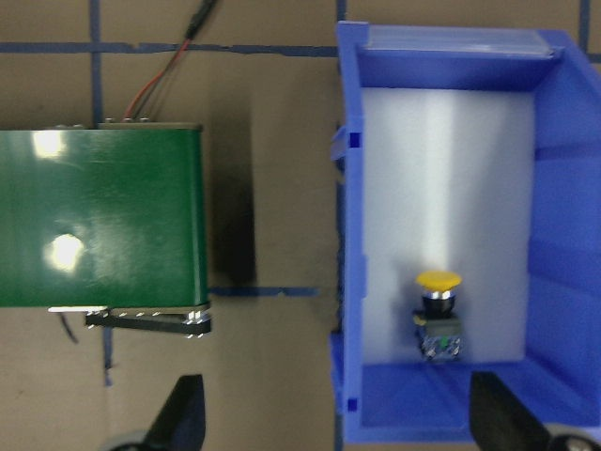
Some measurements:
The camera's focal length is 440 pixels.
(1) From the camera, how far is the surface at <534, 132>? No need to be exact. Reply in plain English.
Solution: About 0.40 m.
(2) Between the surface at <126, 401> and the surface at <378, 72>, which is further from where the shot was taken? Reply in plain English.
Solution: The surface at <126, 401> is the farther one.
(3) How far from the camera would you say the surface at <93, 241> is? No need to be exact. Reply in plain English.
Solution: Close to 0.37 m.
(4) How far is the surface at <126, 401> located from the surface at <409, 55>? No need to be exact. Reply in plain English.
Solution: They're about 0.44 m apart.
